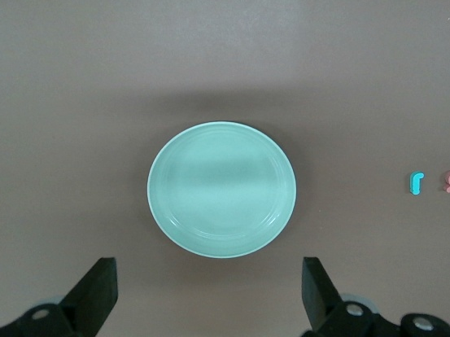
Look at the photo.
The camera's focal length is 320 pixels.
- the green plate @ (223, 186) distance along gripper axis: 11 in
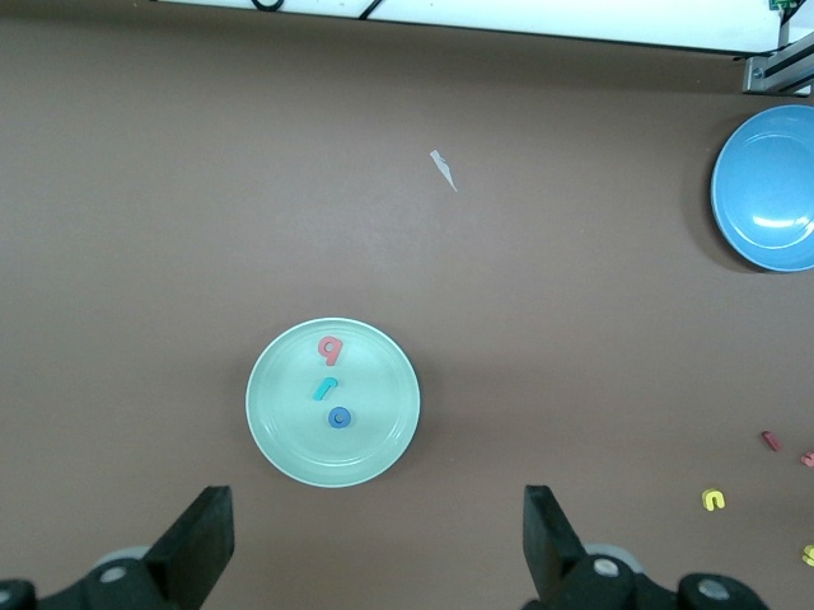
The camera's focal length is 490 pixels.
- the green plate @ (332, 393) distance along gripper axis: 16 in
